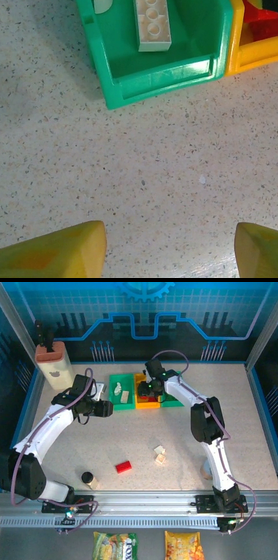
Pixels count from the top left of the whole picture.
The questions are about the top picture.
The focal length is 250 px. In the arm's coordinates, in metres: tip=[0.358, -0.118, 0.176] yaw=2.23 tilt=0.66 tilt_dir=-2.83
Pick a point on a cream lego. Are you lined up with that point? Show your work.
Cream lego: pixel (152, 22)
Where the gripper would land if lowered vertically: (129, 199)
Offset right in the image ≈ 0.016 m
Offset up in the image ≈ 0.175 m
Image right, in the arm's axes = (cos(yaw), sin(yaw)) = (cos(2.23), sin(2.23)) = (-0.612, 0.790)
Image up, in the arm's axes = (-sin(yaw), cos(yaw)) = (-0.790, -0.612)
Move = offset right * image right + offset up * image up = 0.016 * (-0.612, 0.790) + 0.175 * (-0.790, -0.612) = (-0.148, -0.094) m
Target = tip + move = (0.358, -0.118) + (-0.148, -0.094) = (0.210, -0.212) m
Length of the move = sqrt((-0.148)^2 + (-0.094)^2) = 0.175 m
Lined up (within 0.02 m)? 0.175 >= 0.02, so no
